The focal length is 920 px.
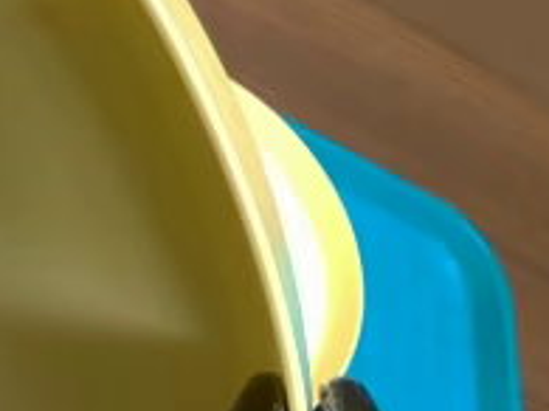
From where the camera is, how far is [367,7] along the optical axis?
1.998ft

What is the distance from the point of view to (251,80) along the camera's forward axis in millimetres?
499

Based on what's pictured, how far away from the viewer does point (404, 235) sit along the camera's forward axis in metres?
0.50

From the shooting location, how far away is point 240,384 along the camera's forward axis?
10.8 centimetres

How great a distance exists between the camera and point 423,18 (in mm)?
624

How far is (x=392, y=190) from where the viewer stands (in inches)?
19.58

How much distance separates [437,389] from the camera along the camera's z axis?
45.1 cm

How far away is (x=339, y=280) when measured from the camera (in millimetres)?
432
